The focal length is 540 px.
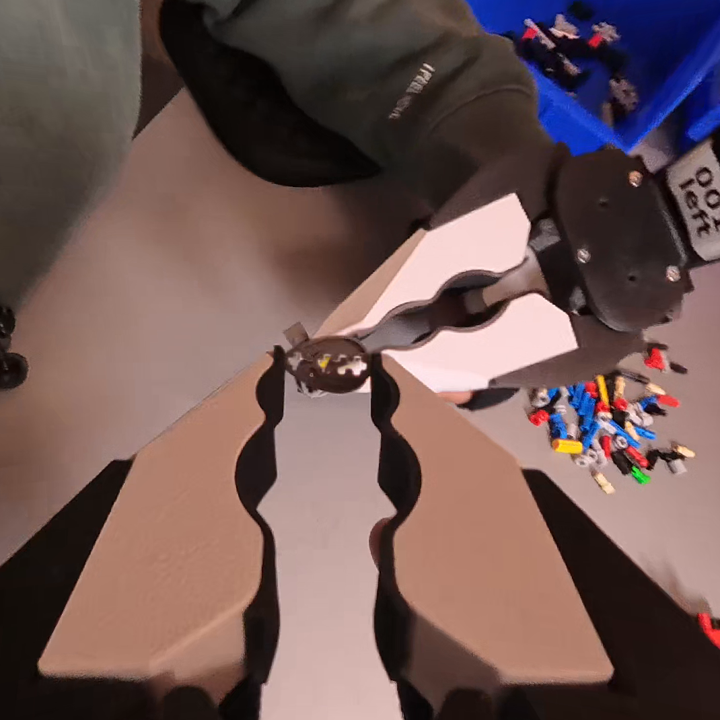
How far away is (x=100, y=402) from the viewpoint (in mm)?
245

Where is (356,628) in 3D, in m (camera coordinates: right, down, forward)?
(-0.002, 0.122, 0.235)

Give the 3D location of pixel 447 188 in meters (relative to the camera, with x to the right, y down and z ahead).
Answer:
(0.048, -0.096, 0.325)

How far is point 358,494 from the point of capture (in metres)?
0.268

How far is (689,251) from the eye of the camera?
0.229m

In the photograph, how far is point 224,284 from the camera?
0.988 ft

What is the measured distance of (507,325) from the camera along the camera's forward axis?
0.204 metres

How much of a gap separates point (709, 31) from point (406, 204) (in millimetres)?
400

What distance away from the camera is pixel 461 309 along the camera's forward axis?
0.816 ft

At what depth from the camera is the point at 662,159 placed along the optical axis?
541mm

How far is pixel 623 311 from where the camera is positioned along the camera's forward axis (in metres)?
0.216

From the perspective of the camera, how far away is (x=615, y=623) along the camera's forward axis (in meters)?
0.068

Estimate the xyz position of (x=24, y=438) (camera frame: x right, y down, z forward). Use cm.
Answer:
(-14.6, 3.5, 22.5)
